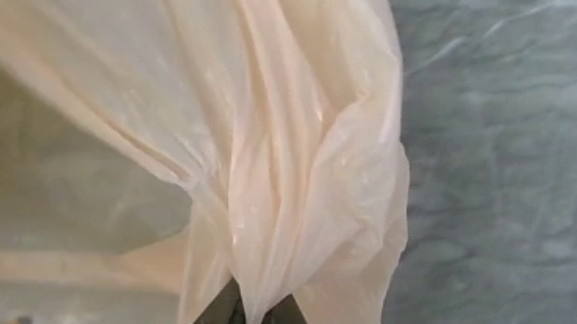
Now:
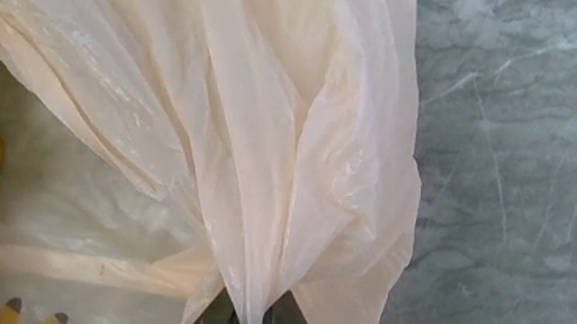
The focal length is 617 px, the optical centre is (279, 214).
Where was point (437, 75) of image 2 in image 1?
[418, 42]
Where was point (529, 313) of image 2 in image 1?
[528, 305]
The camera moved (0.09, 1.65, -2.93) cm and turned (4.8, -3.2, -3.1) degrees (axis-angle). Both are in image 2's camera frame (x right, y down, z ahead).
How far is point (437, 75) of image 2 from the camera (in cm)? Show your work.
In image 1: (418, 42)
Lens distortion: small
With the camera's turn undone = (418, 42) rotated by (-4.8, 3.2, 3.1) degrees = (459, 103)
Disparity in y = 103 − 75 = 28 px
Pixels from centre = 103 − 214 = -111 px
Depth = (focal length × move down − pixels from centre × move ahead) ÷ disparity = (617 × 1.65 − (-111) × (-2.93)) ÷ 28 = (1018.05 − 325.23) ÷ 28 = 692.82 ÷ 28 = 24.7 cm
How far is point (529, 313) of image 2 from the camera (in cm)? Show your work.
In image 1: (528, 305)
Lens distortion: small
With the camera's turn undone = (528, 305) rotated by (-4.8, 3.2, 3.1) degrees = (567, 377)
Disparity in y = 377 − 313 = 64 px
Pixels from centre = 377 − 214 = 163 px
Depth = (focal length × move down − pixels from centre × move ahead) ÷ disparity = (617 × 1.65 − 163 × (-2.93)) ÷ 64 = (1018.05 − (-477.59)) ÷ 64 = 1495.64 ÷ 64 = 23.4 cm
